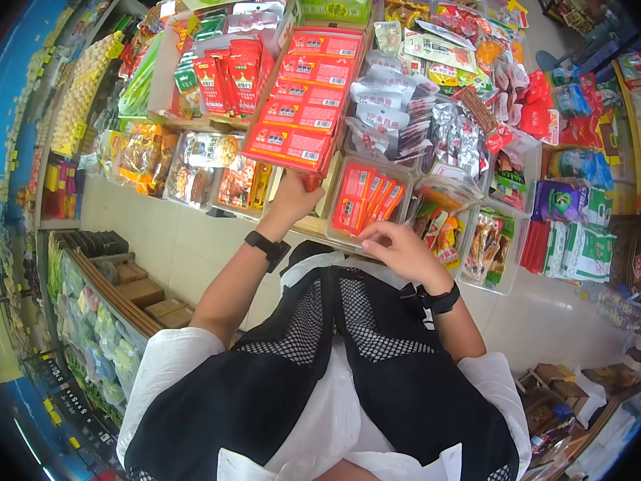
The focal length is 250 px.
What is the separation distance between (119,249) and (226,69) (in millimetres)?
2218

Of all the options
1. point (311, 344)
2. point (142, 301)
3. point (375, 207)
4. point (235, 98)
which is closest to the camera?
point (311, 344)

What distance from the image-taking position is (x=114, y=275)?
1.482 metres

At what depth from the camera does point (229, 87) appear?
377 mm

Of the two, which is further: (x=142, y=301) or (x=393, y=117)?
(x=142, y=301)

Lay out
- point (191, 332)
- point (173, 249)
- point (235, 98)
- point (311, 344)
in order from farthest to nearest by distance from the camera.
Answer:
point (173, 249) → point (235, 98) → point (191, 332) → point (311, 344)

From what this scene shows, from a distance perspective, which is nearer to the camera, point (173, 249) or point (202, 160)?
point (202, 160)

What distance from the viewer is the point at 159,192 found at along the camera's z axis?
588 millimetres

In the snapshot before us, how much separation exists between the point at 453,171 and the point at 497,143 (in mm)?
157

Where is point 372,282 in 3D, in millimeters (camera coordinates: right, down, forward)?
(90, 73, 417)

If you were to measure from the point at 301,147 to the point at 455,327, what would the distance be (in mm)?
389

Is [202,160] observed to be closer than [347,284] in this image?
No

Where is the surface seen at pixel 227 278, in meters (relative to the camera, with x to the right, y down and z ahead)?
(-0.150, 0.063, 0.377)

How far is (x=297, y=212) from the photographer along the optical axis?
1.441 ft

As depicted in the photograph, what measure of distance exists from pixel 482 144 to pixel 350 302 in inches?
18.20

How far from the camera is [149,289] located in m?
1.586

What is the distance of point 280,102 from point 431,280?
0.393 meters

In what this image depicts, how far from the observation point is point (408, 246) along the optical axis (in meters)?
0.351

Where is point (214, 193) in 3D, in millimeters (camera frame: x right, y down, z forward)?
(-263, -117, 566)

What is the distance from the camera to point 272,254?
0.431m

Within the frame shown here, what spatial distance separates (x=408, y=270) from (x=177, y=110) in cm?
55.9

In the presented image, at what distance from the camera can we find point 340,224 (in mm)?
524

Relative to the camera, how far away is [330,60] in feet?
1.210
